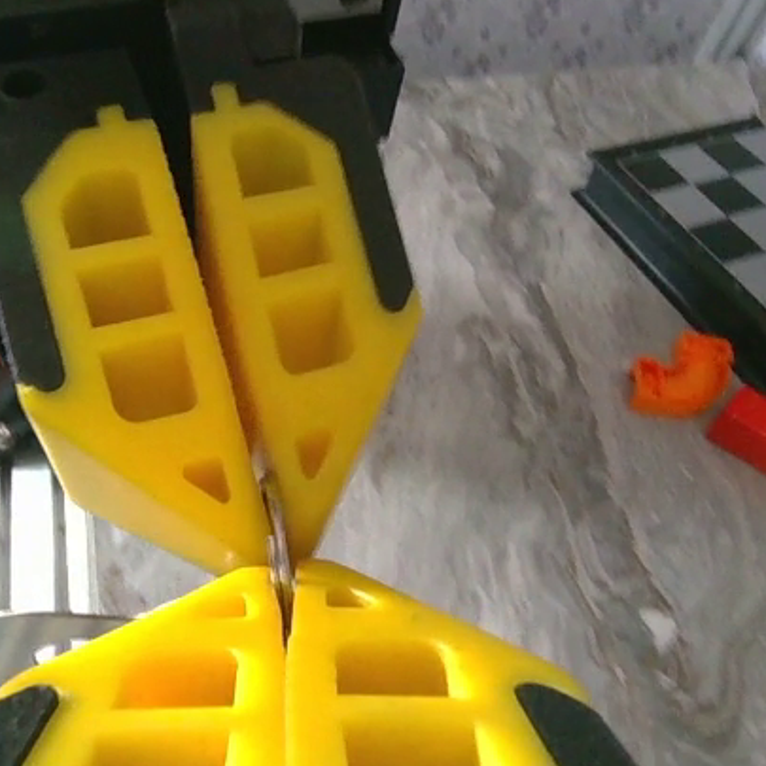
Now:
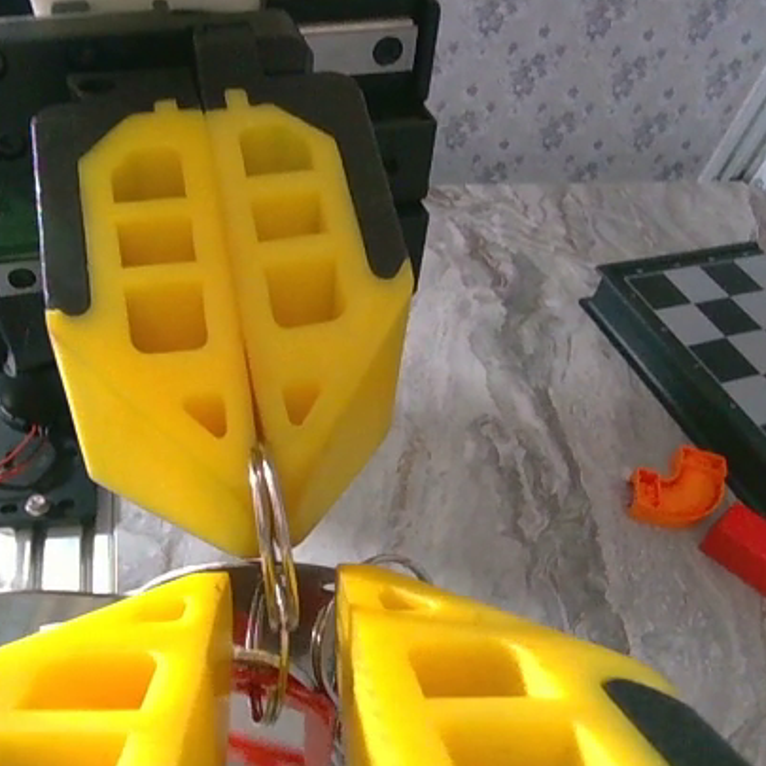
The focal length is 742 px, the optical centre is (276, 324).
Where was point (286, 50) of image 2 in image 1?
moved
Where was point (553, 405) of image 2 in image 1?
[546, 301]
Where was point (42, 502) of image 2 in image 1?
[7, 433]
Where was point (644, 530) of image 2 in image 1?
[646, 422]
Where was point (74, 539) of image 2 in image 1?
[45, 470]
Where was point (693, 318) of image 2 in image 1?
[692, 200]
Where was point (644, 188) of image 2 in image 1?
[636, 71]
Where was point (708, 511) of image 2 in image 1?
[713, 398]
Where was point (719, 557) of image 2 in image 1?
[726, 443]
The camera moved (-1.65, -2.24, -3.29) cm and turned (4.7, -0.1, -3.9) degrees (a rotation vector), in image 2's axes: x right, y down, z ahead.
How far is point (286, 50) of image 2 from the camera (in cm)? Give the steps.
Match in image 1: it moved, so can't triangulate
Estimated depth ~ 12.4 cm
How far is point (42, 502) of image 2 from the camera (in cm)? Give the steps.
Match in image 1: (7, 433)
Lens distortion: small
With the camera's turn undone = (7, 433) rotated by (-4.7, 0.1, 3.9) degrees = (-4, 477)
Parallax in x = -4 - 42 = -46 px
Pixels from centre = -4 - 276 = -280 px
Depth = (focal length * move right - pixels from centre * move ahead) / parallax = (742 * (-1.65) - (-280) * (-3.29)) / (-46) = (-1224.3 - 921.2) / (-46) = -2145.5 / (-46) = 46.6 cm
